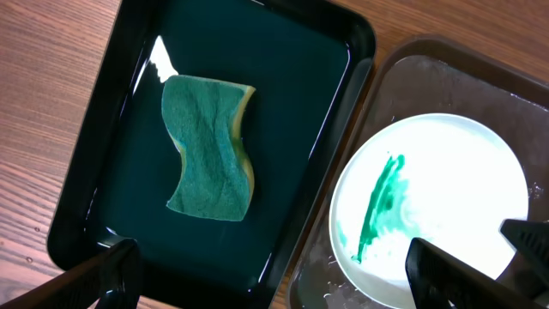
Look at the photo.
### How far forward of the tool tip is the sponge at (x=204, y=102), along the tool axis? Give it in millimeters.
Something like 141 millimeters.

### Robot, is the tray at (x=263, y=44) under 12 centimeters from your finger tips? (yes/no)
No

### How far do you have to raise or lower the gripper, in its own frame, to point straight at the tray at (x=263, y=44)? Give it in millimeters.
Move the gripper 53 millimeters up.

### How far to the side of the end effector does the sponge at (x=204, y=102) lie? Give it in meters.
Just about 0.054 meters to the left.

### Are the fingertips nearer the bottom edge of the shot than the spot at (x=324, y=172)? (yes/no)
Yes.

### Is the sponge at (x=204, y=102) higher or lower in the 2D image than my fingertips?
In the 2D image, the sponge at (x=204, y=102) appears higher than the fingertips.

